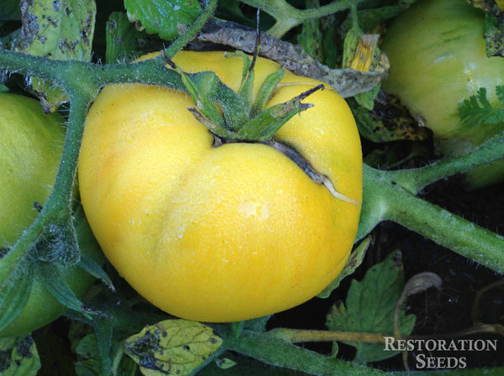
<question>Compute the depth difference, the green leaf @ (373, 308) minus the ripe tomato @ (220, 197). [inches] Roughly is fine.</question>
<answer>Approximately 4 inches</answer>
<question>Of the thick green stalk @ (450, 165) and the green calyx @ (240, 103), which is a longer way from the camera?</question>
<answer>The thick green stalk</answer>
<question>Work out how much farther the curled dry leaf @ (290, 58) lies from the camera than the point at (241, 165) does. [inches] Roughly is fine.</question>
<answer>Approximately 2 inches</answer>
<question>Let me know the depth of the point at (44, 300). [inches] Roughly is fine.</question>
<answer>Approximately 12 inches</answer>
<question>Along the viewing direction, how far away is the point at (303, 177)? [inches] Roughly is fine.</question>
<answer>Approximately 11 inches</answer>
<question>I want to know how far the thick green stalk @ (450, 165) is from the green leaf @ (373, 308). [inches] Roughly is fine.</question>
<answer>Approximately 3 inches</answer>
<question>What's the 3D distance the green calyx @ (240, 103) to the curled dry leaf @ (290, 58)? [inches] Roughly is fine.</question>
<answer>Approximately 2 inches</answer>
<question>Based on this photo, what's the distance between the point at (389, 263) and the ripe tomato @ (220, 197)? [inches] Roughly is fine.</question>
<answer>Approximately 5 inches</answer>
